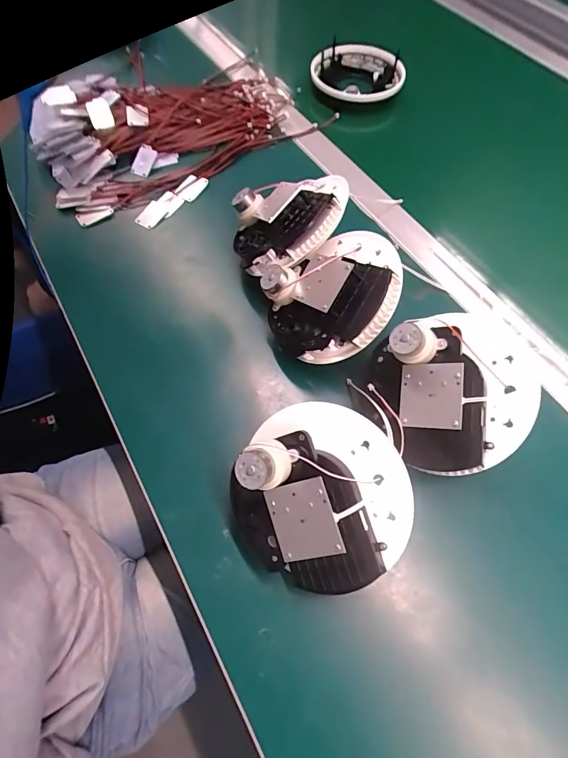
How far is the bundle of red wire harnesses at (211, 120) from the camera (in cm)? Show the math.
Opposite edges: (55, 207), (337, 114)
Real span ≈ 39.0 cm
Span in pixels = √((337 - 55)² + (207 - 114)²) = 297 px
Focal length ≈ 400 px
Distance = focal length × real span / span in pixels = 400 × 39.0 / 297 = 52.5 cm
